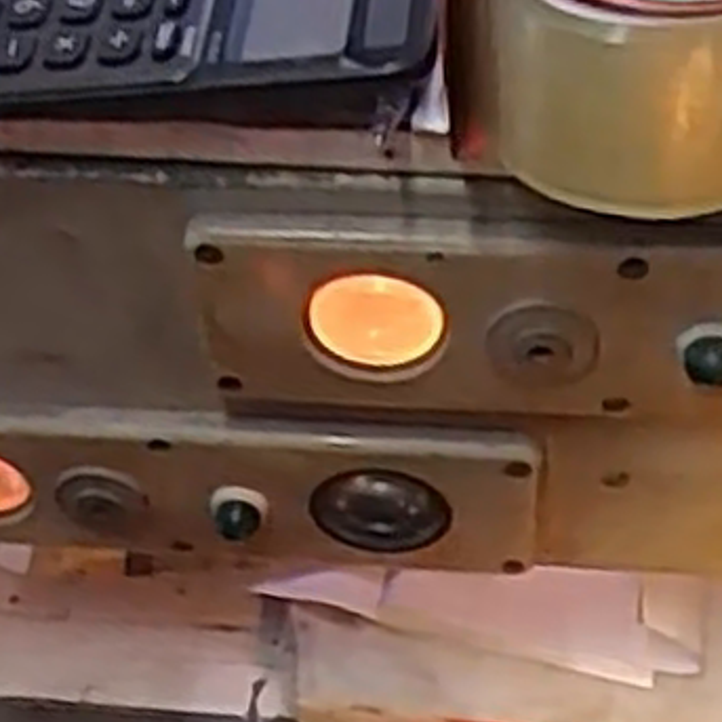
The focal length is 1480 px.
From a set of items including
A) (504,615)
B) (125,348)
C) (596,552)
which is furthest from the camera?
(504,615)

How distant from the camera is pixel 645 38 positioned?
0.297 meters

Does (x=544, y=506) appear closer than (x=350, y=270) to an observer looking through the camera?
No

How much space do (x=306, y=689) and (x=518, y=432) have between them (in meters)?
0.180

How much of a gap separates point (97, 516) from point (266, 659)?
0.147 m

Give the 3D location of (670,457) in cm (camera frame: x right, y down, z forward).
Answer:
(9.4, 3.0, 45.2)

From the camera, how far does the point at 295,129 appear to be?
1.220 ft

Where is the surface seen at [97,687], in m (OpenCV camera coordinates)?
(-0.108, 0.134, 0.596)

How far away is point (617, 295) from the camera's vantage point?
15.23 inches

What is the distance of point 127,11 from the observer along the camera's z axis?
14.69 inches

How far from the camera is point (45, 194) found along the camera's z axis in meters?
0.396

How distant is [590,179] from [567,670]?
28.7cm

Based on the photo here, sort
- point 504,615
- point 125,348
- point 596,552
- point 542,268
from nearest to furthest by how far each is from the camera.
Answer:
point 542,268
point 125,348
point 596,552
point 504,615

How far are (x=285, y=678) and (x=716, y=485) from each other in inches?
8.48

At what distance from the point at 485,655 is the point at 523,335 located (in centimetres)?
21.4

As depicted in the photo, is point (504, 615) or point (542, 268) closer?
point (542, 268)

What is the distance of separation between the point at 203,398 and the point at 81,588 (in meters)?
0.206

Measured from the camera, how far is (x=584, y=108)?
0.316 m

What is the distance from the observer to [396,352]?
16.39 inches

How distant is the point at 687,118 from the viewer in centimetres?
31.3

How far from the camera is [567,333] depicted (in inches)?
15.51

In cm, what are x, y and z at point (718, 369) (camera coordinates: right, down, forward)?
(9.4, 0.2, 39.1)

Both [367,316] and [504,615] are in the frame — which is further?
[504,615]
